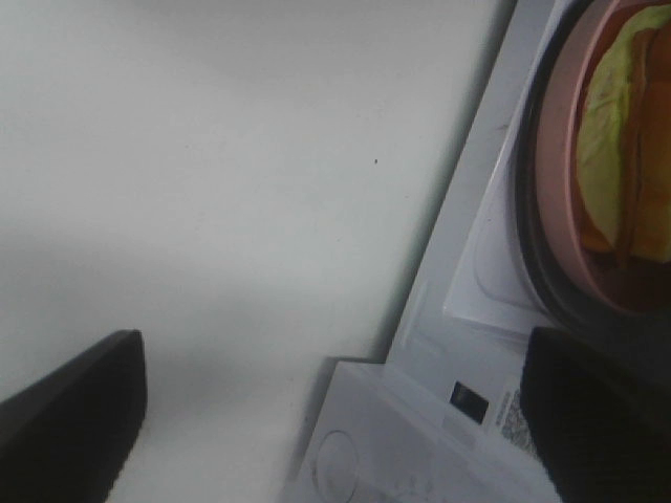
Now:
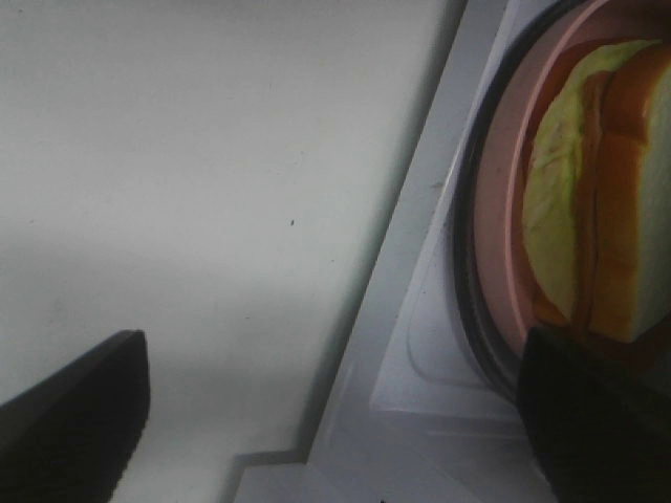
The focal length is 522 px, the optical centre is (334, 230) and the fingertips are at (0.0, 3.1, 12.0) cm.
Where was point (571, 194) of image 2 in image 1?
[619, 134]
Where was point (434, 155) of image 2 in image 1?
[499, 102]
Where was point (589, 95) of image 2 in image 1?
[637, 48]
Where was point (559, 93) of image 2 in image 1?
[611, 46]
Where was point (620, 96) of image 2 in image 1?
[662, 50]
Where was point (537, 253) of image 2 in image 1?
[588, 185]
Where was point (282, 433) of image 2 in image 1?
[362, 342]
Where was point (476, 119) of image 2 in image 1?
[538, 69]
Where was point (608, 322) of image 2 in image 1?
[647, 246]
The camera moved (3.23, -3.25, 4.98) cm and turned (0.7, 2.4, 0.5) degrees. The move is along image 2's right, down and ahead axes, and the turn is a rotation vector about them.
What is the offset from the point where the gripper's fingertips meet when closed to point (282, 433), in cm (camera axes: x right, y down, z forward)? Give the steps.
Match in image 1: (362, 342)
Lens distortion: small
Corrected for the turn = (362, 342) rotated by (-0.7, -2.4, -0.5) degrees = (341, 348)
Disparity in y = 348 - 433 = -85 px
Pixels from centre = 348 - 230 = 118 px
Depth = (focal length * move down - pixels from centre * move ahead) / disparity = (522 * (-3.25) - 118 * 4.98) / (-85) = (-1696.5 - 587.64) / (-85) = -2284.14 / (-85) = 26.9 cm
Right of the camera = (x - centre x) * depth / focal length = (282 - 334) * 26.9 / 522 = -2.7 cm
Down from the camera = (y - centre y) * depth / focal length = (433 - 230) * 26.9 / 522 = 10.5 cm
From the fingertips = (right, down, depth) - fingertips = (-2.7, 10.5, 26.9) - (0.0, 3.1, 12.0) = (-2.7, 7.4, 14.9) cm
Between the fingers? no
